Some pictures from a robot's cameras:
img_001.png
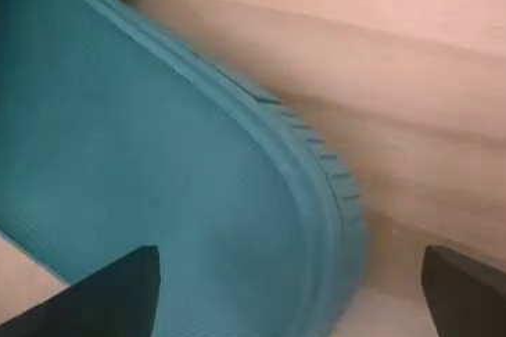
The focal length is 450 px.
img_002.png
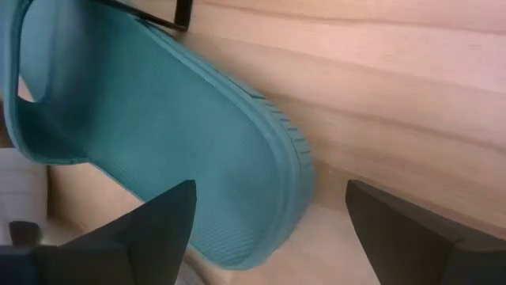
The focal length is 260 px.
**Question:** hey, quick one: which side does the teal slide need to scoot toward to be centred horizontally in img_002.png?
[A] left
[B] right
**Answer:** B

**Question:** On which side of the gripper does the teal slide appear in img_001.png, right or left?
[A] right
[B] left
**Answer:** B

